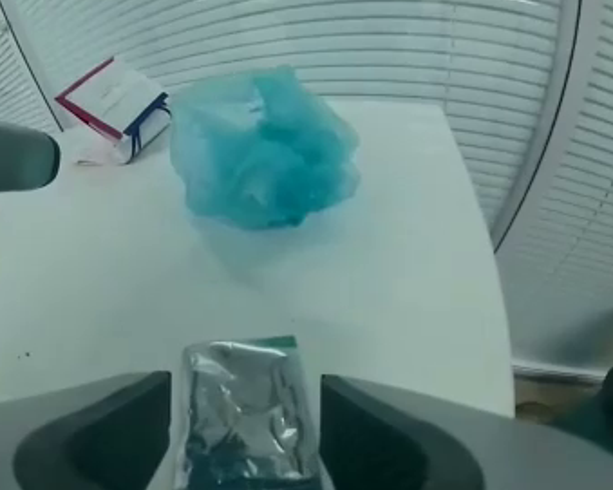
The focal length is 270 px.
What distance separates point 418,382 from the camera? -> 0.119 metres
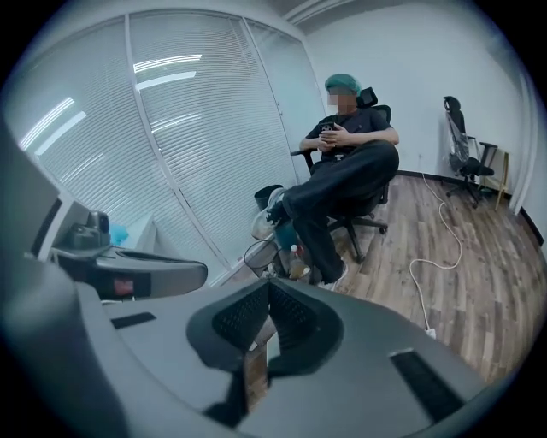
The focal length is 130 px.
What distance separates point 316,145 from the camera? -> 0.765 metres
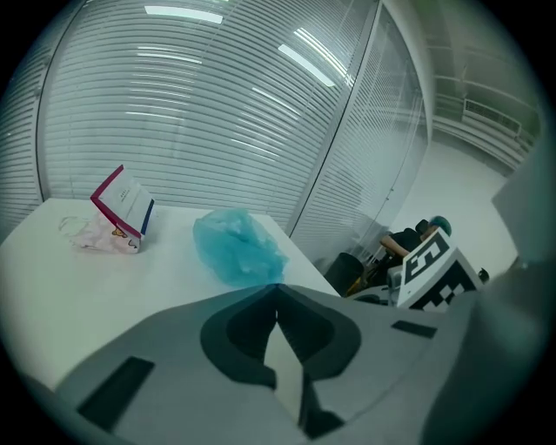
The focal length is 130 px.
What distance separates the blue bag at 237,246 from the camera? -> 0.237 metres
